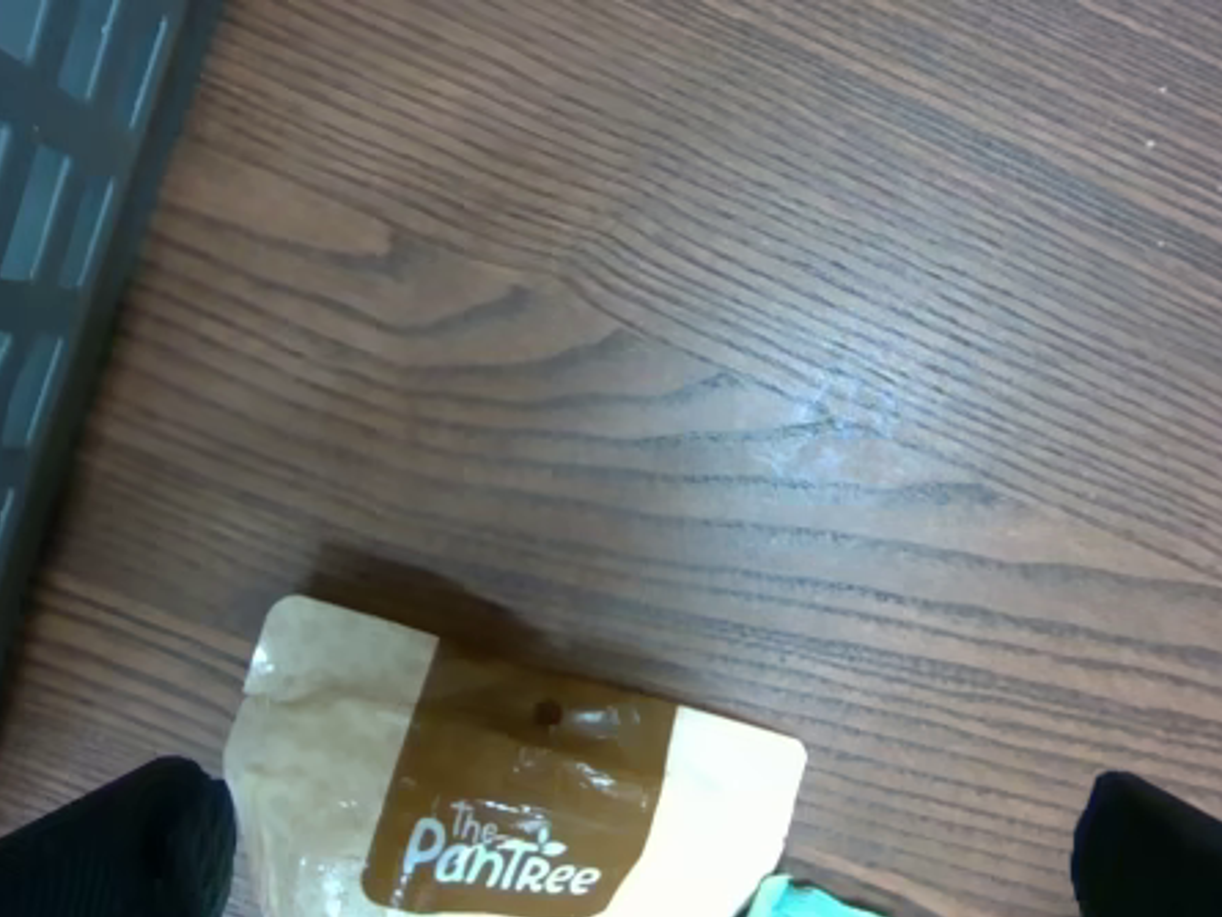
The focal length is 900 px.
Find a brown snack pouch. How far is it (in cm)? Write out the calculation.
Pixel: (514, 822)
Edges: (226, 771), (733, 915)
Apparent span = √((733 − 226)² + (915 − 771)²) = 527 px
True span ≈ 14.3 cm
Depth = focal length × true span / apparent span = 900 × 14.3 / 527 = 24.4 cm
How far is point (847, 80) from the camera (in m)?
0.246
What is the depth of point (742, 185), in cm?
24.7
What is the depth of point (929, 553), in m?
0.261
